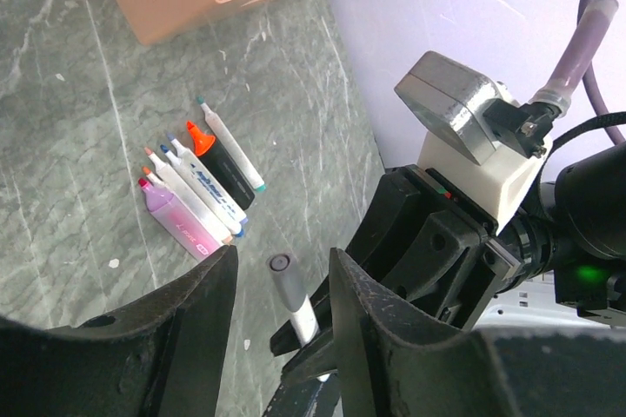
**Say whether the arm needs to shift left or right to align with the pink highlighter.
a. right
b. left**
b

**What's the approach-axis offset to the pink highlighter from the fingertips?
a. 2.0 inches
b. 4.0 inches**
b

